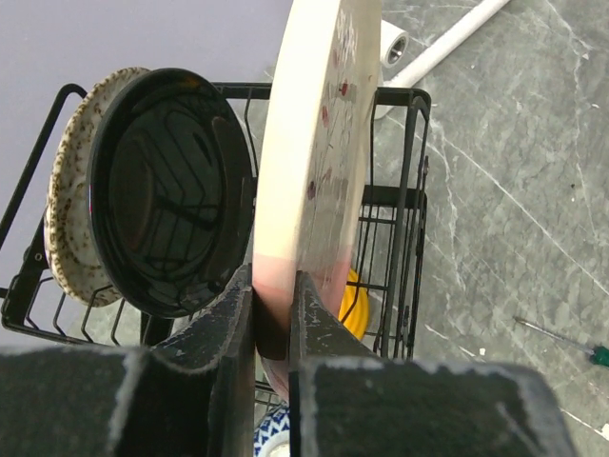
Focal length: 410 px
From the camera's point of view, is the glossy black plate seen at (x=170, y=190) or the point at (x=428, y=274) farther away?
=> point at (x=428, y=274)
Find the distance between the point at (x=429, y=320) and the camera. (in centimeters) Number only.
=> 45.4
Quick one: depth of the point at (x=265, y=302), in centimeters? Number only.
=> 10.9
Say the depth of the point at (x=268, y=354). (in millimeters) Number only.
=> 114
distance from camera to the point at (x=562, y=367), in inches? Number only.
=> 16.2
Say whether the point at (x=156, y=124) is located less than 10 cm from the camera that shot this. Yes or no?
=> no
